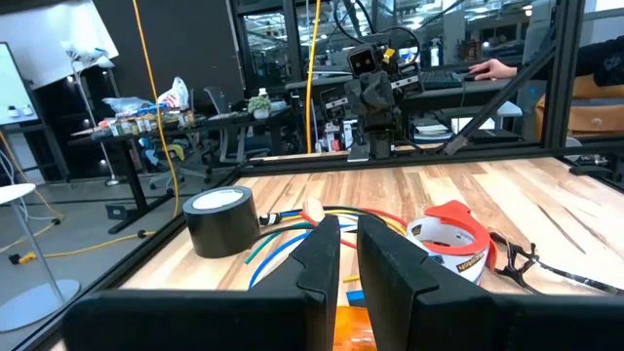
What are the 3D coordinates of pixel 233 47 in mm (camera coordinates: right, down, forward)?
(-880, -1420, 3391)

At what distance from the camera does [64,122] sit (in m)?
4.071

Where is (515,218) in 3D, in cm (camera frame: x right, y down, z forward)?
(29.7, 5.9, 46.4)

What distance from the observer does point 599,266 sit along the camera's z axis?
34.7cm

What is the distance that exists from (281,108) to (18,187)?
5.243 ft

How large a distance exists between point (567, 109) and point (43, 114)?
5.321 meters

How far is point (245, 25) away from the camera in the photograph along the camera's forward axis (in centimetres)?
347.5

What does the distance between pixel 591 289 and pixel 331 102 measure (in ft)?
1.522

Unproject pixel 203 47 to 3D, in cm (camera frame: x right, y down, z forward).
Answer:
(-121.8, -143.4, 342.0)

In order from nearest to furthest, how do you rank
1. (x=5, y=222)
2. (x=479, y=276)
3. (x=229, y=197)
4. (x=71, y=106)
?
1. (x=479, y=276)
2. (x=229, y=197)
3. (x=5, y=222)
4. (x=71, y=106)

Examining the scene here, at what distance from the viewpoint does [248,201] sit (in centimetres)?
47.7

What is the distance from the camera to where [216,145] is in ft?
11.686

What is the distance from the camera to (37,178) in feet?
14.090

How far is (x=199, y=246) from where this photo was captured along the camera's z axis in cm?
47.0

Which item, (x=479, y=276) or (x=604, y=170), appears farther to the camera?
(x=604, y=170)

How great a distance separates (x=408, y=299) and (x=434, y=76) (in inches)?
48.60

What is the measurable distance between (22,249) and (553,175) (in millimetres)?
3451

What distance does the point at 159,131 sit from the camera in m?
2.166

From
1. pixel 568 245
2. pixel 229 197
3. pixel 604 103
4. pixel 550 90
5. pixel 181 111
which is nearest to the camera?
pixel 568 245

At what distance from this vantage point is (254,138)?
314.1 cm

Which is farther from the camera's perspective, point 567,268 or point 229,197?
point 229,197

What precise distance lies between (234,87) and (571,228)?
137.45 inches

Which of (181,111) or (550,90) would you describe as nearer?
(550,90)
